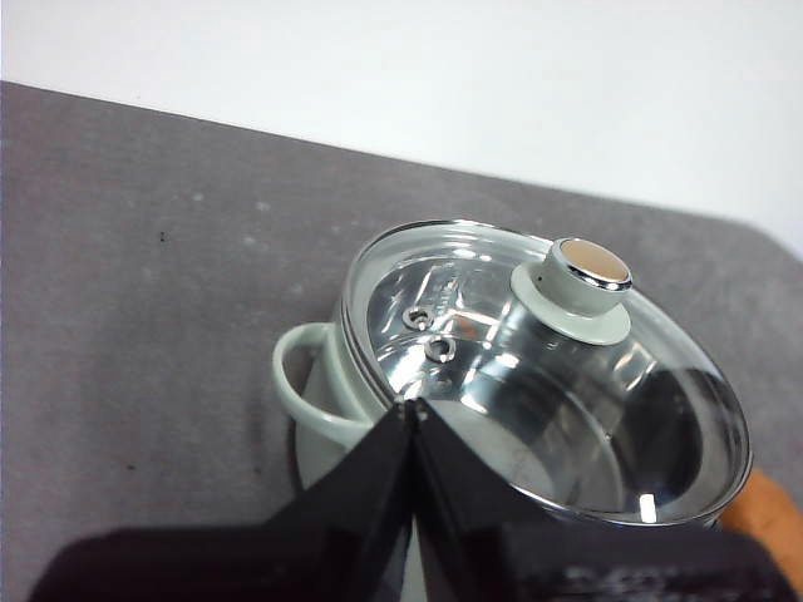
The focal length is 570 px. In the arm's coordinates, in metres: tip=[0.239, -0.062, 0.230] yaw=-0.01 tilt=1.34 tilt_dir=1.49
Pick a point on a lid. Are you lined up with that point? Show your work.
Lid: at (551, 376)
Spot straight below the gripper: below the picture
Error right in the picture ≈ 0.149 m
Error up in the picture ≈ 0.212 m
Picture right, in the arm's axes = (cos(yaw), sin(yaw)) = (cos(-0.01), sin(-0.01)) = (1.000, -0.010)
Picture up, in the arm's axes = (-sin(yaw), cos(yaw)) = (0.010, 1.000)
Move = error right × picture right + error up × picture up = 0.149 × (1.000, -0.010) + 0.212 × (0.010, 1.000) = (0.151, 0.211) m
Goal = tip + move = (0.239, -0.062) + (0.151, 0.211) = (0.390, 0.149) m
Length of the move = √(0.151² + 0.211²) = 0.259 m
Lined up (within 0.02 m)? 0.259 ≥ 0.02, so no
